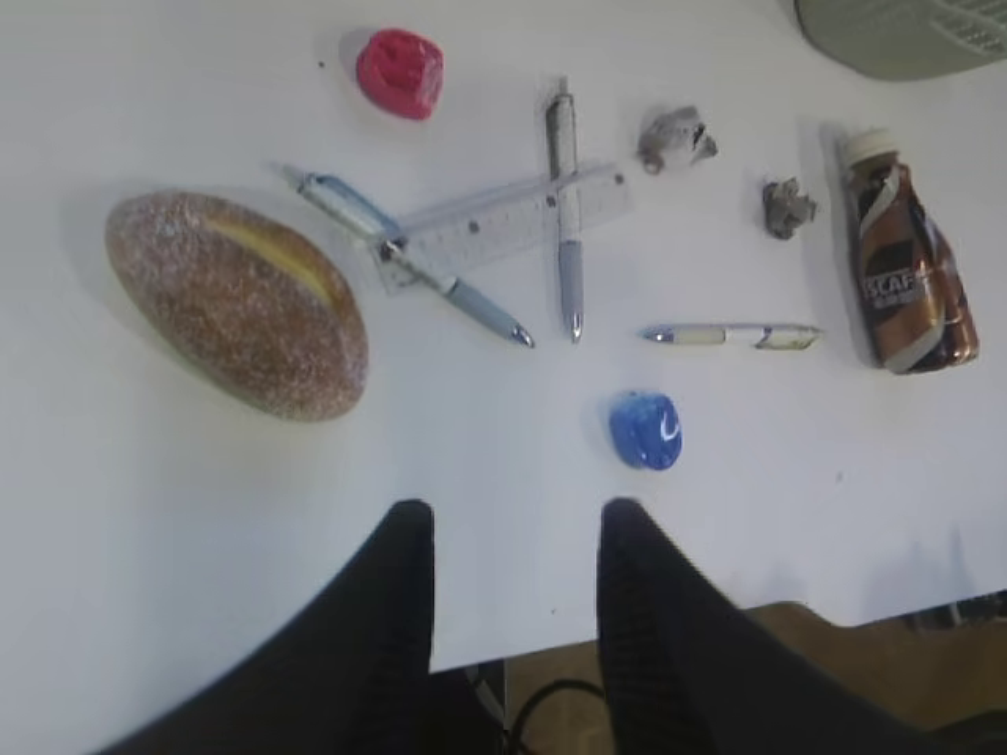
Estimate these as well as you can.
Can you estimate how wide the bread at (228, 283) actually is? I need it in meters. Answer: 0.060 m
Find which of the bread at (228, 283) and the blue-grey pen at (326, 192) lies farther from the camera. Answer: the blue-grey pen
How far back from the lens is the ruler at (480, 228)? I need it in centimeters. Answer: 38.5 cm
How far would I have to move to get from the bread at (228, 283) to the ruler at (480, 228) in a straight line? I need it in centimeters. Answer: 14.6 cm
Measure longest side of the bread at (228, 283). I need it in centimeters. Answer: 11.2 cm
